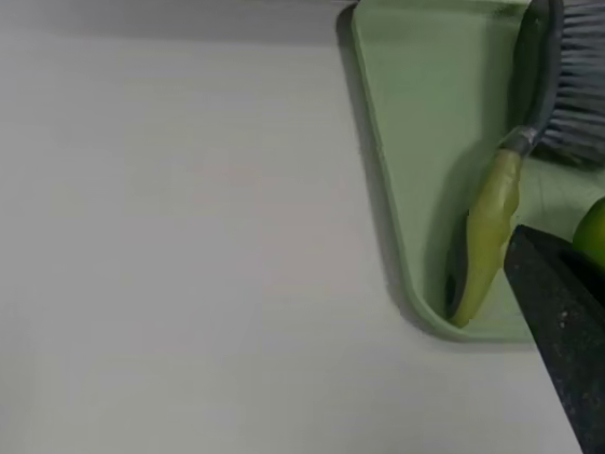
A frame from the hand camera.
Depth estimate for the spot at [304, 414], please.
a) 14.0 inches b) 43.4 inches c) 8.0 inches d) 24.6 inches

a

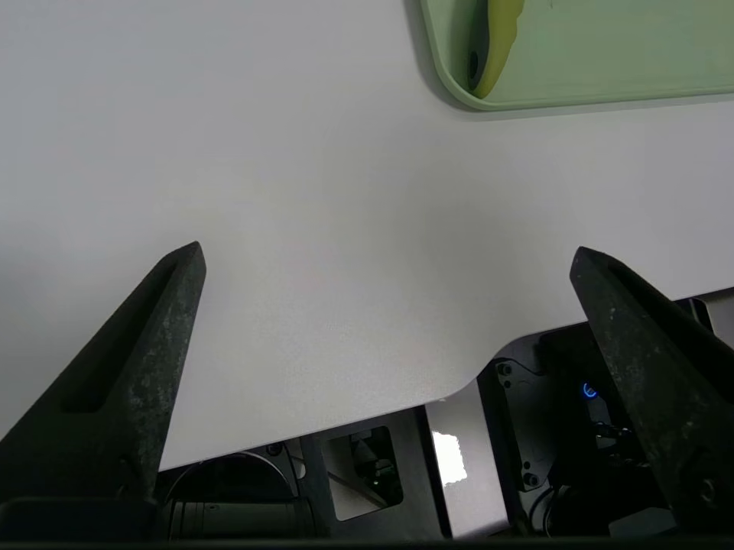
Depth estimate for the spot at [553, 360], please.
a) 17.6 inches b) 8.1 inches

a

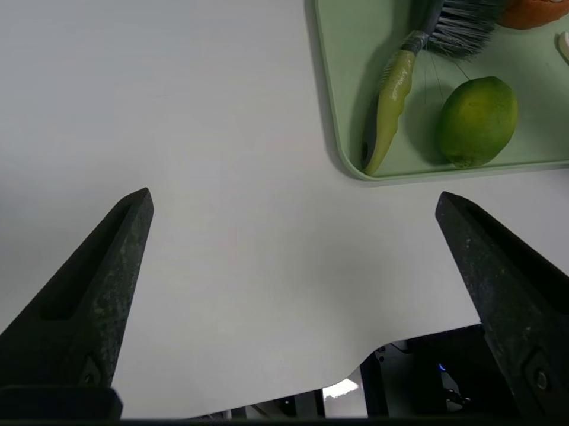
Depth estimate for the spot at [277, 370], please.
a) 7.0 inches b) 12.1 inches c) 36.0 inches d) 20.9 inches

b

